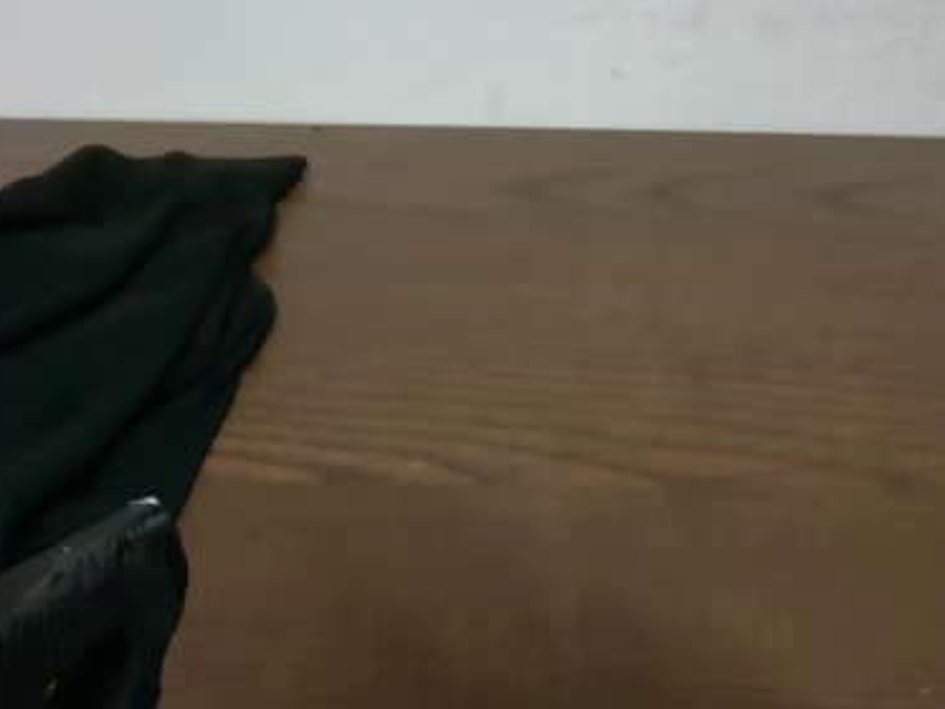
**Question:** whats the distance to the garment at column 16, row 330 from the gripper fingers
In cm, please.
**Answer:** Around 34.5 centimetres, I'd say.

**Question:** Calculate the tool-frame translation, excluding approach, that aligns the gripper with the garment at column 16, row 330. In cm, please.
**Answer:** Move 23.8 centimetres left and 10.9 centimetres down.

